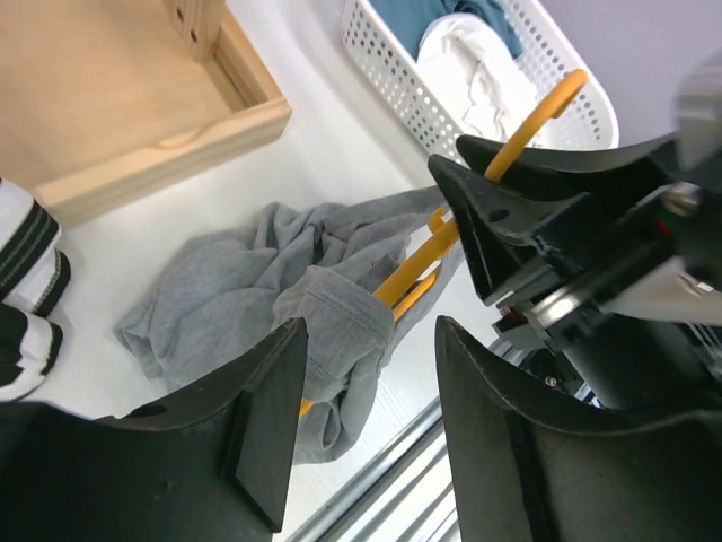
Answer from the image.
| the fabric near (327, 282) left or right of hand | Left. |
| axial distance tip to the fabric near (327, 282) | 4.5 cm. |
